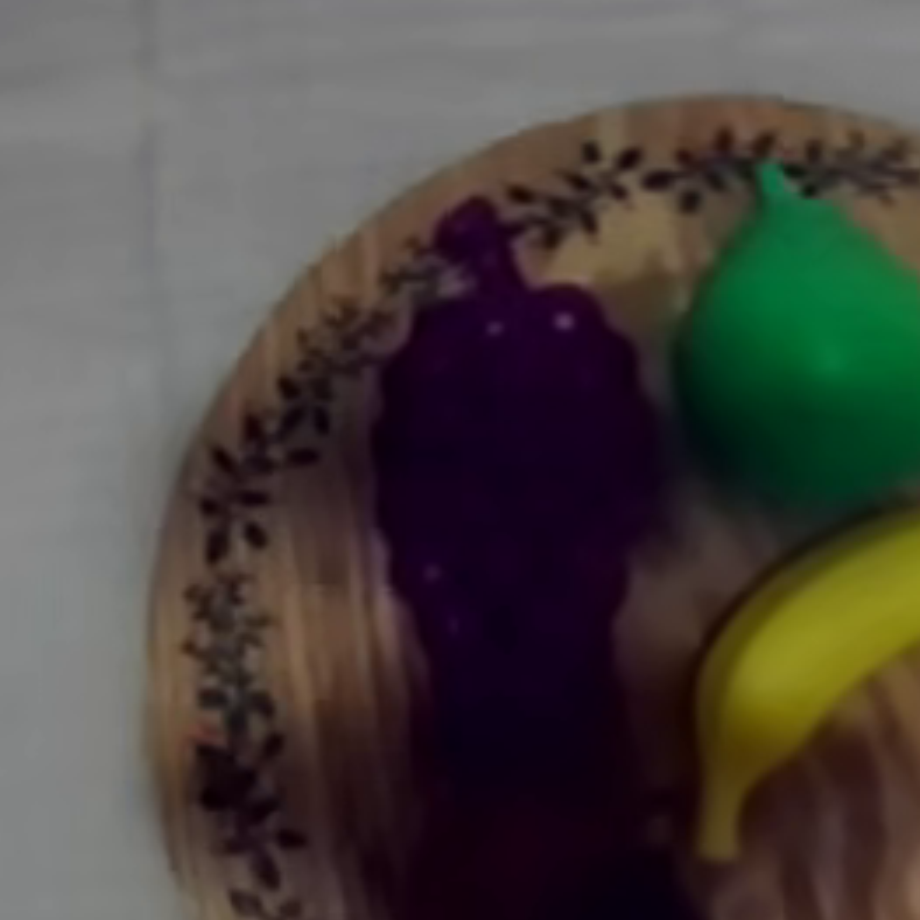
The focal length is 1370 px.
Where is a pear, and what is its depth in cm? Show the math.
Location: (816, 341)
Endpoints: (753, 491), (880, 245)
Span in pixels = √((880 - 753)² + (491 - 245)²) = 277 px
Actual span ≈ 6.3 cm
Distance = focal length × actual span / span in pixels = 1370 × 6.3 / 277 = 31.2 cm
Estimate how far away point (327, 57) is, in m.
0.339
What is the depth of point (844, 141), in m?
0.348
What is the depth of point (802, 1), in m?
0.357
